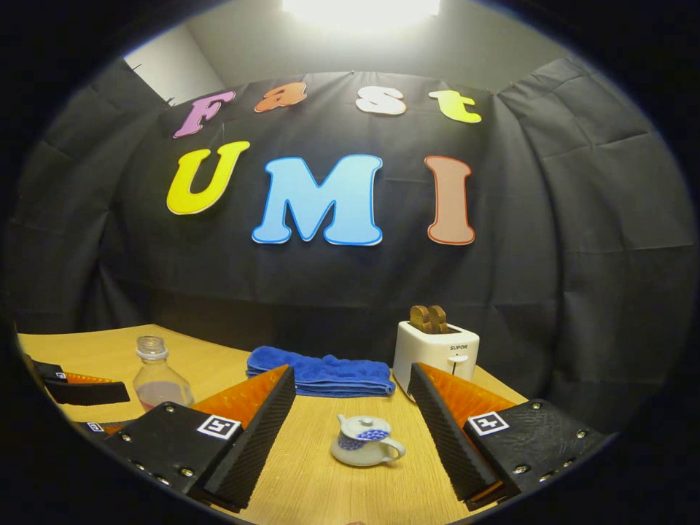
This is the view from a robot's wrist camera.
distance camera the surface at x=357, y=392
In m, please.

0.401 m.

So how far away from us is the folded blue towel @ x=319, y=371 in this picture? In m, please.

0.457 m.

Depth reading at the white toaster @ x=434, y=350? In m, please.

0.355 m.

